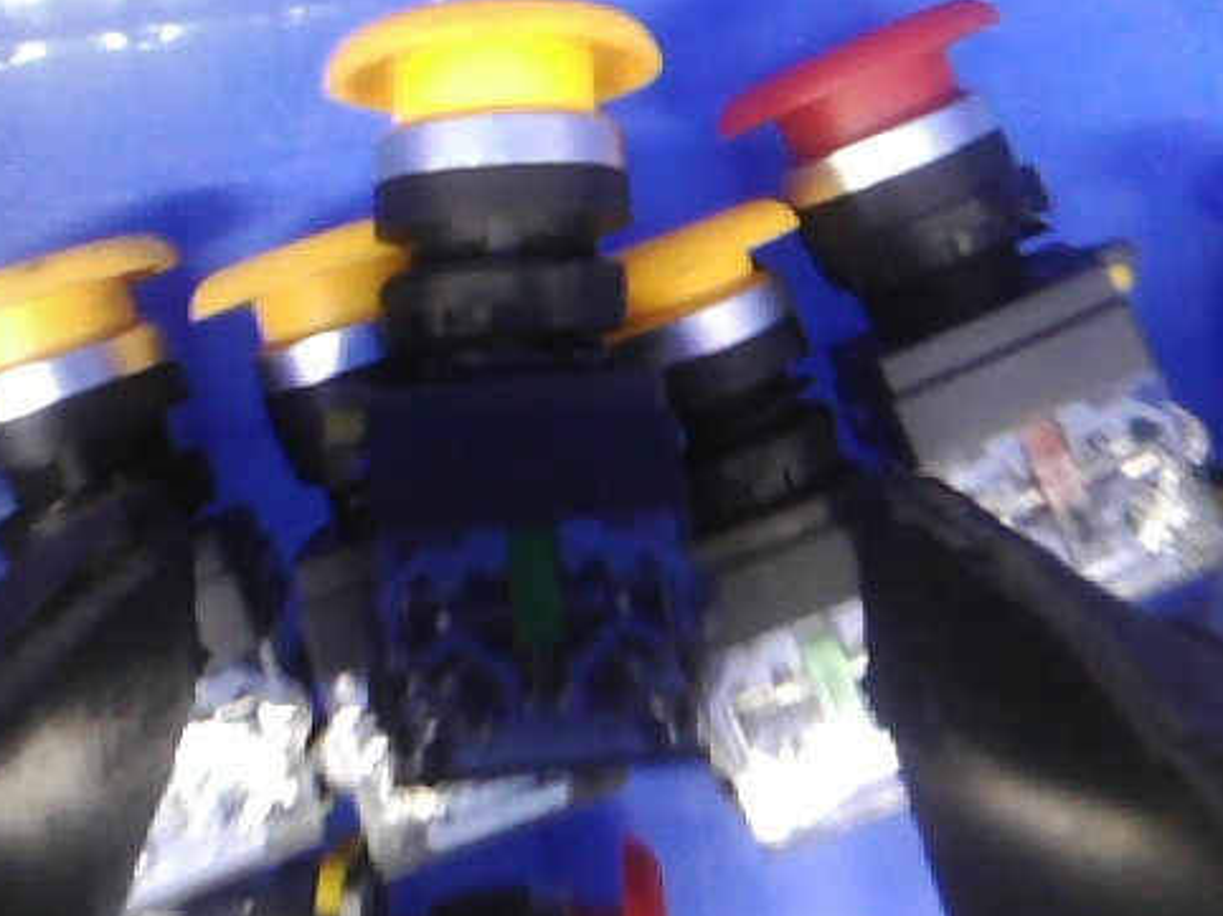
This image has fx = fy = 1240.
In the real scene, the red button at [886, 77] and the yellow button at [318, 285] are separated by 0.076 m, point to point.
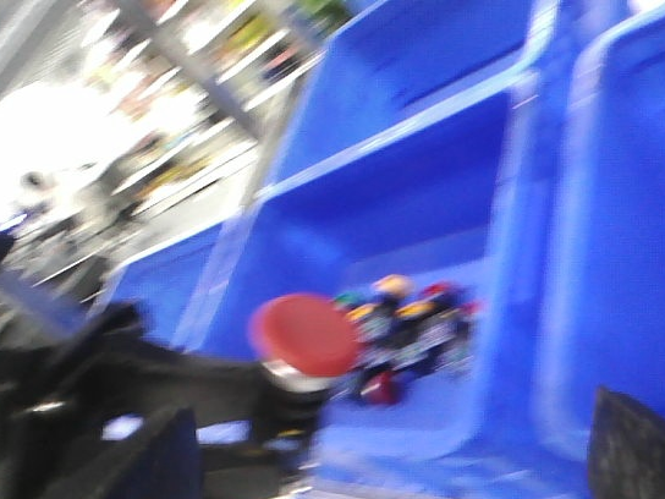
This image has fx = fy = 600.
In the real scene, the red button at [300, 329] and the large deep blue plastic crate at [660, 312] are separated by 0.313 m, point to point.
